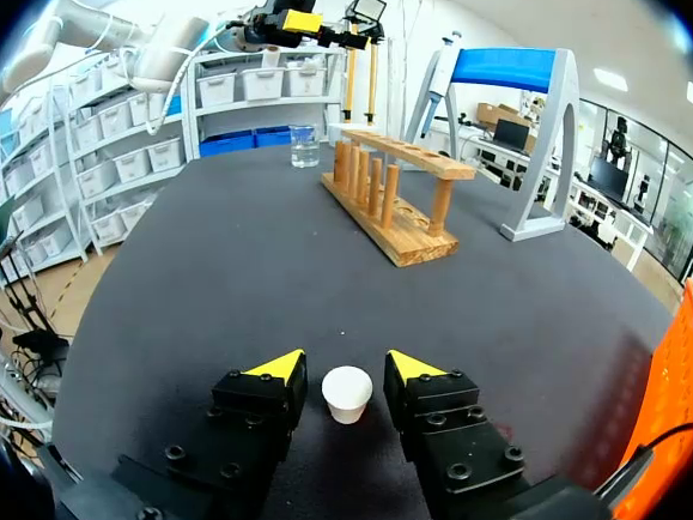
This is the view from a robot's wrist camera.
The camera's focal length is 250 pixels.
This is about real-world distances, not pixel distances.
(1) Judging from the image, how far is the spot at (208, 308) from the spot at (472, 314)? No need to be exact.
Solution: 19 cm
(2) Along the viewing direction, how far away is the spot at (208, 308)? No need to be exact.
Solution: 16 cm
(3) The spot at (515, 307) is how far from the camera? No need to be exact.
Solution: 17 cm
(4) From the camera, how far is the spot at (335, 112)? No need to be exact.
Solution: 208 cm
(5) Tell me the distance between the spot at (230, 137) and the spot at (515, 307). No need to be exact.
Solution: 240 cm
(6) Estimate how far the spot at (494, 121) lies from the spot at (335, 112) in the physical scene. No need to be exact.
Solution: 209 cm
(7) Between the spot at (494, 121) and the spot at (472, 314), which is at greater depth?
Solution: the spot at (494, 121)
